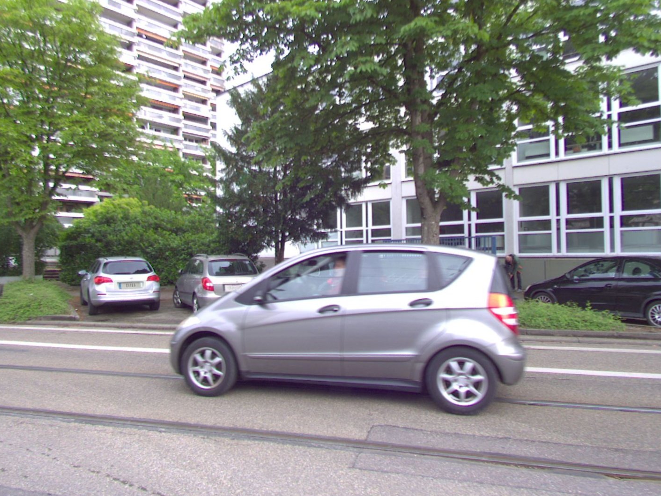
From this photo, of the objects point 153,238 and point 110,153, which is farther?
point 153,238

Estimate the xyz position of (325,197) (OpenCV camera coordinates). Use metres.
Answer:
(-0.15, -1.57, 14.89)

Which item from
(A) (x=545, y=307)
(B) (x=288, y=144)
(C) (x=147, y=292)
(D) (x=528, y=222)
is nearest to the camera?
(A) (x=545, y=307)

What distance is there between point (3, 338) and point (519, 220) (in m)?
18.1

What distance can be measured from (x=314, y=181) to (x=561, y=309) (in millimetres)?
10872

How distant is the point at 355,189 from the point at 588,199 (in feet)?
48.3

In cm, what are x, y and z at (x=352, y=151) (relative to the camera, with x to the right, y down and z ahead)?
(70, -307, 1530)

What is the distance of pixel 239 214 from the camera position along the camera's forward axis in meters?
16.4

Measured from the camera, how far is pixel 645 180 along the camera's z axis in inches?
775

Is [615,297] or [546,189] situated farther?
[546,189]

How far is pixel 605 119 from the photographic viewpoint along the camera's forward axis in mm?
12289

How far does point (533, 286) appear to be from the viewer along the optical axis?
4182 millimetres

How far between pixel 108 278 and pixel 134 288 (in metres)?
0.67

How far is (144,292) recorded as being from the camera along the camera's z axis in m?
12.1

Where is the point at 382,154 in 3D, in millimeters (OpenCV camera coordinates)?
(1808, -3181, 16234)

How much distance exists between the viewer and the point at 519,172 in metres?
19.5

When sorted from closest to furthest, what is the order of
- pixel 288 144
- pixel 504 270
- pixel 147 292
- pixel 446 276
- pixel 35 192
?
pixel 446 276 → pixel 504 270 → pixel 288 144 → pixel 147 292 → pixel 35 192

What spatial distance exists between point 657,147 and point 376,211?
14.8m

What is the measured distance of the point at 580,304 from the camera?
405 cm

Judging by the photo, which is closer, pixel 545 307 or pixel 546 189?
pixel 545 307

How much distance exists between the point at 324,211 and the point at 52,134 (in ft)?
30.8

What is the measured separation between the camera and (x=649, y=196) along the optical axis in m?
23.1

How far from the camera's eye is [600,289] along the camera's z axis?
4132 mm
